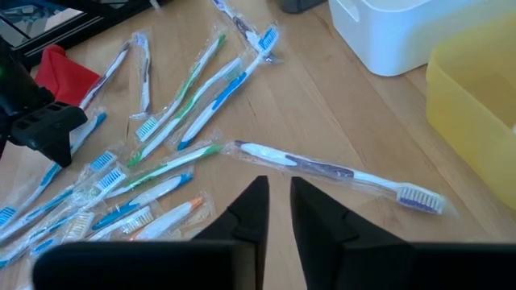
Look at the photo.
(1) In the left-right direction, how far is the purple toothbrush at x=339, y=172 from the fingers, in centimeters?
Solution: Around 5.9 cm to the right.
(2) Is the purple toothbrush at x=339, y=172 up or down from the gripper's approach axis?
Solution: Shift down.
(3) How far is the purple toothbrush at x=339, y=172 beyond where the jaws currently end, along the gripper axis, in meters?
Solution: 0.104 m along the approach axis.
